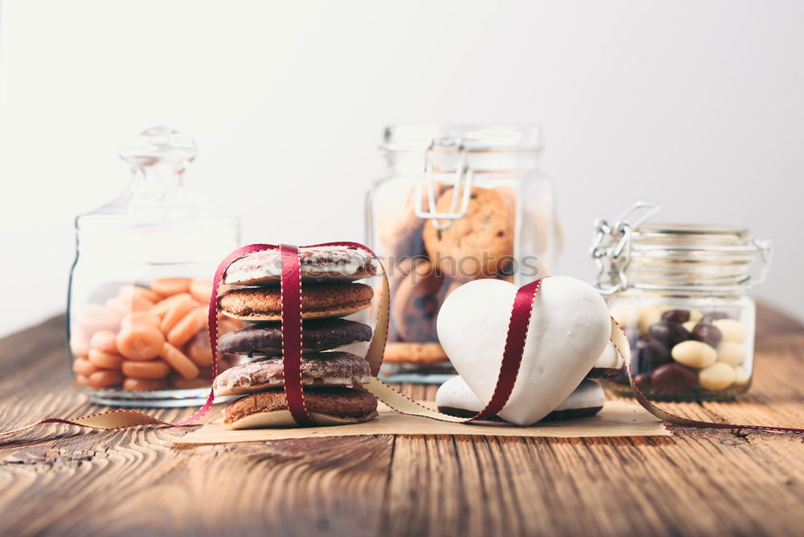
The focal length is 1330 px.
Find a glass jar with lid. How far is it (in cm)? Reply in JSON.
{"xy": [146, 282], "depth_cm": 67.2}
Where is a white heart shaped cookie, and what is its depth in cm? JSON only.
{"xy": [546, 340], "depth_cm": 57.9}
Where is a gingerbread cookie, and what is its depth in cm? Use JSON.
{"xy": [310, 373], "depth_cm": 58.0}
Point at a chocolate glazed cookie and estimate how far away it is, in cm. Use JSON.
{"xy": [309, 336], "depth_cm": 58.7}
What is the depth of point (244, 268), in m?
0.59
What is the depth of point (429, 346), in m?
0.73
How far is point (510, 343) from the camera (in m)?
0.58
